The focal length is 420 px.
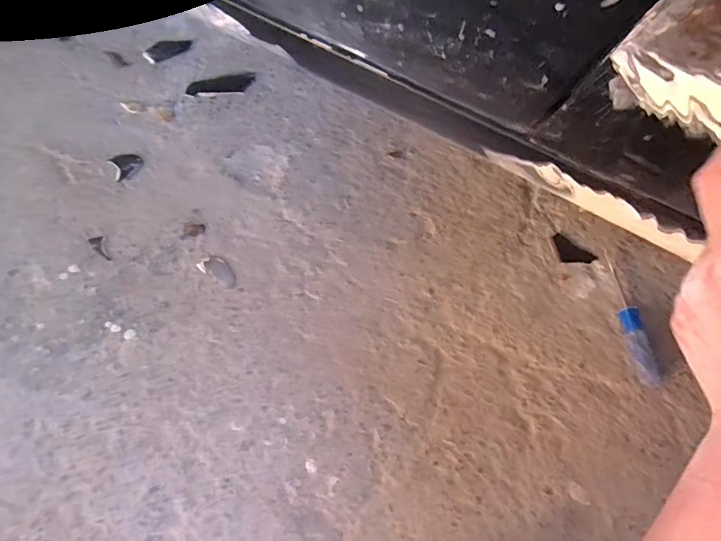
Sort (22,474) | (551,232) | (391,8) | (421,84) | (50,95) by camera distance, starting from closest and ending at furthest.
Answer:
(391,8)
(421,84)
(22,474)
(551,232)
(50,95)

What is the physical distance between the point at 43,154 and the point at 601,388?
857 millimetres

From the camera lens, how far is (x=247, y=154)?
64.8cm

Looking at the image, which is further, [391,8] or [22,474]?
[22,474]

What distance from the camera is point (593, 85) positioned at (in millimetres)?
230

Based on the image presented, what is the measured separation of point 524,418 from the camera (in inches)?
19.75

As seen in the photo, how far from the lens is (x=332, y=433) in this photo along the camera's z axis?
1.563 ft

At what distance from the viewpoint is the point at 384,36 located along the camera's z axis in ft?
0.931

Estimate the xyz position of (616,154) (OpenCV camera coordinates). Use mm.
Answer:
(161, -73, 263)

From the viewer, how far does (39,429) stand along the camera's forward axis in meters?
0.468

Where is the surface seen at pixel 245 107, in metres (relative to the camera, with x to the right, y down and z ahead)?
(-0.190, -0.271, 0.692)

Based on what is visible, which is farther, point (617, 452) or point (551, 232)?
point (551, 232)

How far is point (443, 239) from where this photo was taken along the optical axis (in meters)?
0.605

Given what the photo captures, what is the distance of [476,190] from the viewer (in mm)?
643

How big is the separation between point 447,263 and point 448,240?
0.038m

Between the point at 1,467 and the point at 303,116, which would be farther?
the point at 303,116

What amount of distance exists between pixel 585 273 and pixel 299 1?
506mm

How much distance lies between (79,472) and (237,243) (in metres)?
0.316

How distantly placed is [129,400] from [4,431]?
5.35 inches

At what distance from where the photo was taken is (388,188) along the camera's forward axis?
63.2 centimetres

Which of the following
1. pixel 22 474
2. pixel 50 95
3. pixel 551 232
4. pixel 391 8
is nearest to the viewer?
pixel 391 8

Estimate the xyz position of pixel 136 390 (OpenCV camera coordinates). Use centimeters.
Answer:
(-26.3, 14.2, 49.0)

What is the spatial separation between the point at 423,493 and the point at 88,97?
0.773 m
